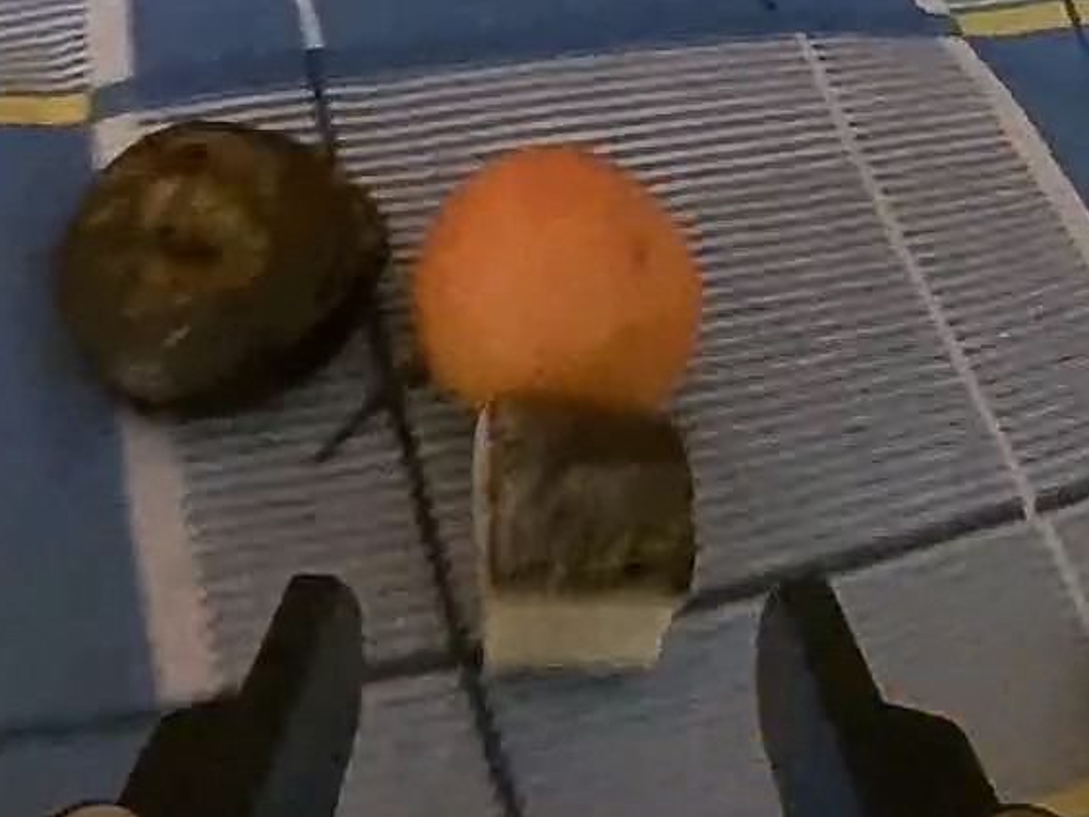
Imagine arms parked at each side of the frame. Which arm, right or left, would need to stretch more to reach the dark round fruit at (215, 272)?
right

To push the dark round fruit at (215, 272) off the farther of the photo's left and right edges, which side of it do I poke, left or right?
left

